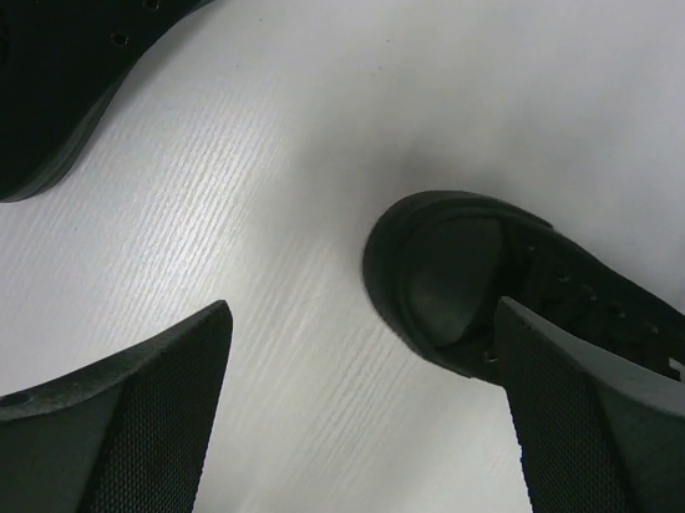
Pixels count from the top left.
**Question:** Could you estimate how far the black shoe at (67,16) is from the fingertips of the gripper? No need to be exact.
**Answer:** Around 6 inches to the black shoe at (67,16).

